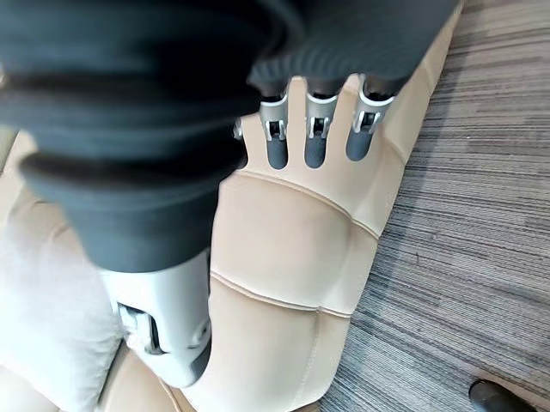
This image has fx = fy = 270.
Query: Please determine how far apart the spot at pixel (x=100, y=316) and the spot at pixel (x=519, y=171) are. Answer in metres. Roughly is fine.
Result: 0.89
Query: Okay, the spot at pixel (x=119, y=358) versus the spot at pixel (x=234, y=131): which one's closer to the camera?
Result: spot at pixel (x=234, y=131)
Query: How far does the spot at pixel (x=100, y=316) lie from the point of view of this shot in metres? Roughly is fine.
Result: 0.53
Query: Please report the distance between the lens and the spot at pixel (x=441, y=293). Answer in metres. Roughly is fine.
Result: 0.59
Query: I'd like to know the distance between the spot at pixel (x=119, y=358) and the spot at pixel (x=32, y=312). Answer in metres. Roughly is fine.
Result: 0.20
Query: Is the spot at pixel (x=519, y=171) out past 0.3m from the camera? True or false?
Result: true
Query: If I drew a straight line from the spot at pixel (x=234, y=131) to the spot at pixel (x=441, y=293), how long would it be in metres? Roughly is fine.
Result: 0.67
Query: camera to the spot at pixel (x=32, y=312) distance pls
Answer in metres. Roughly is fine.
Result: 0.54
